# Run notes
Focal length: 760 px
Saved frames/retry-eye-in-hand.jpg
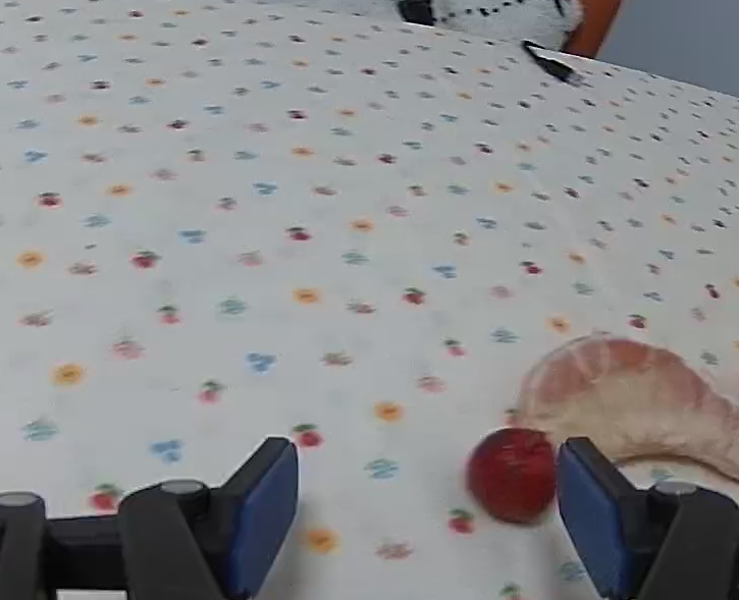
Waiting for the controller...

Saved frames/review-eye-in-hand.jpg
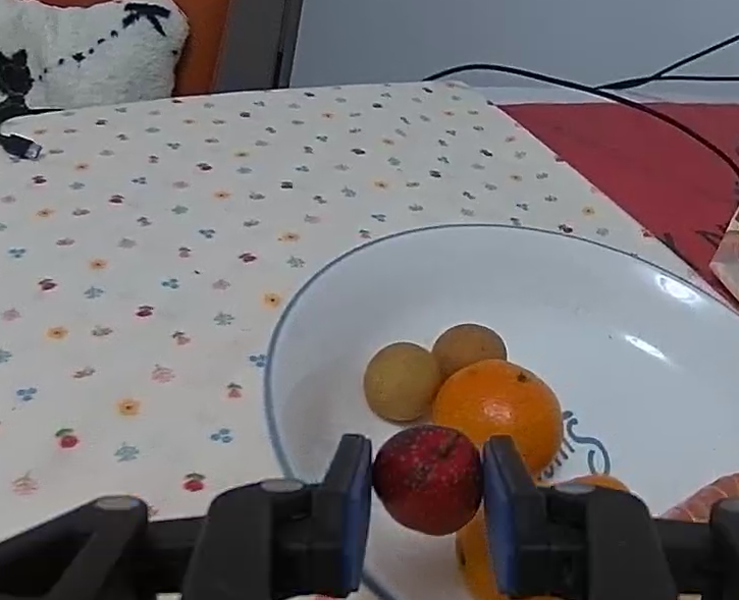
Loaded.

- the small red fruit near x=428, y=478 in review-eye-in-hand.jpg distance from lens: 13.9 cm
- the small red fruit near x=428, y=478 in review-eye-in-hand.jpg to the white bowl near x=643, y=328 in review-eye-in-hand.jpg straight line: 19.8 cm
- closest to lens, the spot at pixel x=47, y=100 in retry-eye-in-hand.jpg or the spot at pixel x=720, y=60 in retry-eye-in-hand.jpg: The spot at pixel x=47, y=100 in retry-eye-in-hand.jpg
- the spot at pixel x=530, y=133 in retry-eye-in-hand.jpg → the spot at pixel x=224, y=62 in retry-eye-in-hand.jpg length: 16.0 cm
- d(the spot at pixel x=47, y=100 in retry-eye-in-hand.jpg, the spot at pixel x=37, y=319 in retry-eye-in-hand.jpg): 13.0 cm
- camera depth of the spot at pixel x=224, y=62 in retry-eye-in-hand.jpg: 35.7 cm
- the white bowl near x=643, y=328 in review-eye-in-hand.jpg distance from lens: 30.6 cm
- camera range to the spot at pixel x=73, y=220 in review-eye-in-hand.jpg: 34.0 cm
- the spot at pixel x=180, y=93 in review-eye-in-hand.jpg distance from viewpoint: 74.9 cm
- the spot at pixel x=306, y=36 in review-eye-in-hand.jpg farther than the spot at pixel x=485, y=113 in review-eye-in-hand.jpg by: 126.3 cm
